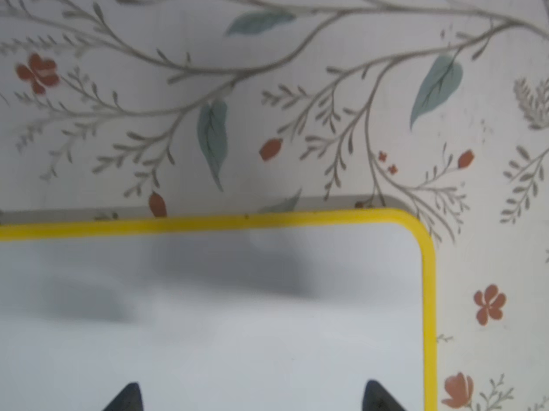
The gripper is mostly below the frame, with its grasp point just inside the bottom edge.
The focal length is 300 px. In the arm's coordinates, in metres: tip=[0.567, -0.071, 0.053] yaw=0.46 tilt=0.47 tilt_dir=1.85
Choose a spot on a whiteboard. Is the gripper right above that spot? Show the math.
Whiteboard: pixel (251, 316)
Going straight down, the gripper lands at: (243, 355)
Offset right in the image ≈ 0.004 m
Offset up in the image ≈ 0.016 m
Image right, in the arm's axes = (cos(yaw), sin(yaw)) = (cos(0.46), sin(0.46)) = (0.896, 0.444)
Image up, in the arm's axes = (-sin(yaw), cos(yaw)) = (-0.444, 0.896)
Move = offset right * image right + offset up * image up = 0.004 * (0.896, 0.444) + 0.016 * (-0.444, 0.896) = (-0.004, 0.016) m
Target = tip + move = (0.567, -0.071) + (-0.004, 0.016) = (0.563, -0.055) m
Distance to move = sqrt((-0.004)^2 + 0.016^2) = 0.016 m
Lined up (within 0.02 m)? 0.016 < 0.02, so yes
